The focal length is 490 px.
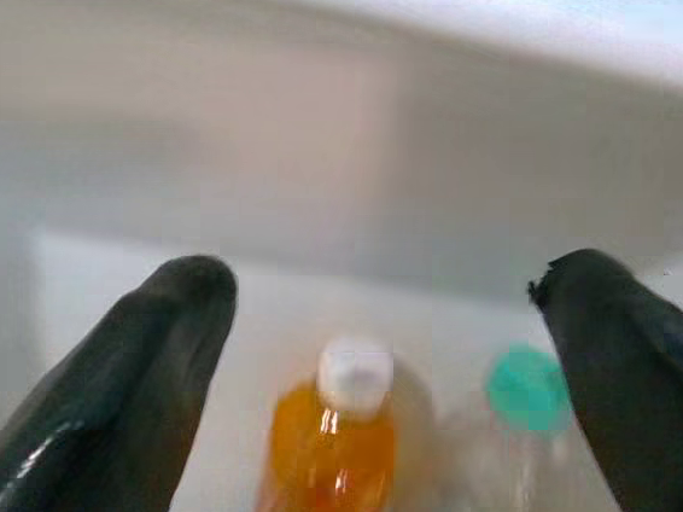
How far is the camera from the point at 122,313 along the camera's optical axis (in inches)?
2.83

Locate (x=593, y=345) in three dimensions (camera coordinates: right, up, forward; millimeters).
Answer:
(42, -15, 81)

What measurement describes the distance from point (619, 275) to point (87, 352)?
8.3 cm

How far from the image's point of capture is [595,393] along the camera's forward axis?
80mm

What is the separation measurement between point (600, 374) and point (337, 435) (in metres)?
0.14

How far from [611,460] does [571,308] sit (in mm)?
26

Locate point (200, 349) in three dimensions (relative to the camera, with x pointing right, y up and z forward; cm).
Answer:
(-2.4, -1.6, 8.5)

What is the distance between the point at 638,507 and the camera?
69 mm

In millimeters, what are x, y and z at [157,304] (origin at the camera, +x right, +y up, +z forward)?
(-28, -7, 75)

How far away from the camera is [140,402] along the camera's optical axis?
64mm

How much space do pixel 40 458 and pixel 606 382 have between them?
0.08m

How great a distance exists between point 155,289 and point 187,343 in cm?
1.0

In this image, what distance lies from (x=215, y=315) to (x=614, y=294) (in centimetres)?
6.9

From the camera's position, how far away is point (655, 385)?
65 mm

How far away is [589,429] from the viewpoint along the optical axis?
8.1cm

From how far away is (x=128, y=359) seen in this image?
0.212 feet

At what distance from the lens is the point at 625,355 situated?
0.236 ft

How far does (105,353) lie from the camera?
0.213 feet
